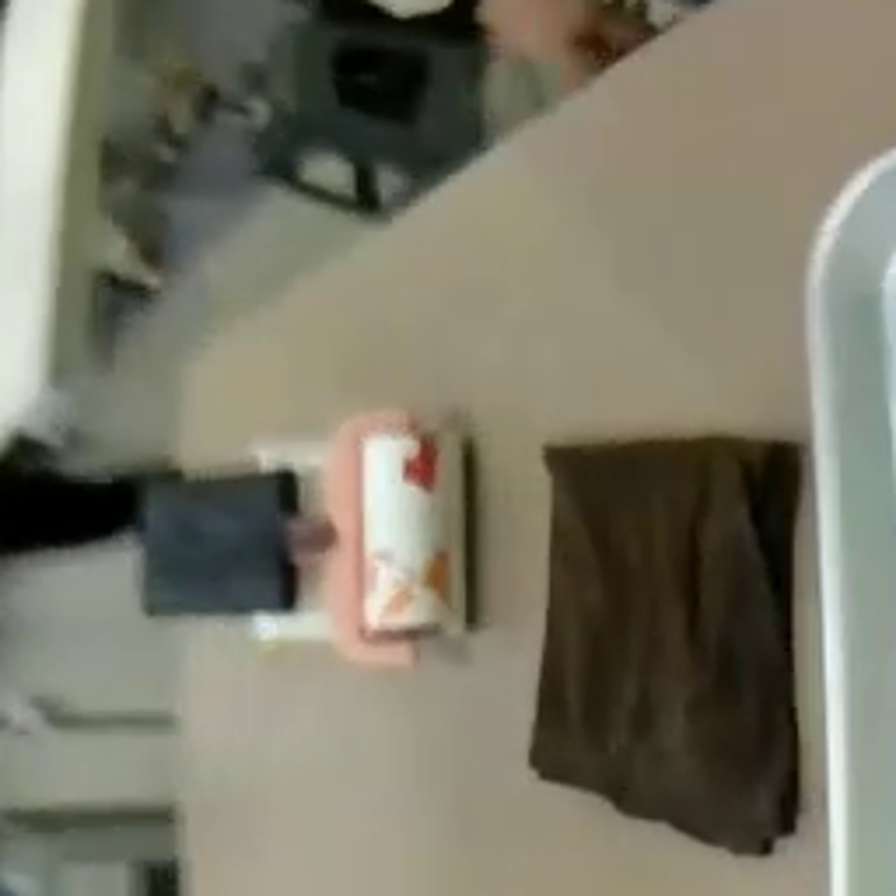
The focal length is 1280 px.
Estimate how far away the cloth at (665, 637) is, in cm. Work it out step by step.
Actual span ≈ 16.4 cm
Opposite edges: (664, 823), (668, 438)
Span in pixels = √((668 − 664)² + (823 − 438)²) = 385 px
Depth = focal length × actual span / span in pixels = 1280 × 16.4 / 385 = 54.5 cm
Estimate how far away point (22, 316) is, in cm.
182.8
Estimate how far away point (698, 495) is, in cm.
51.9
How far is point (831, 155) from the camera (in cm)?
47.5
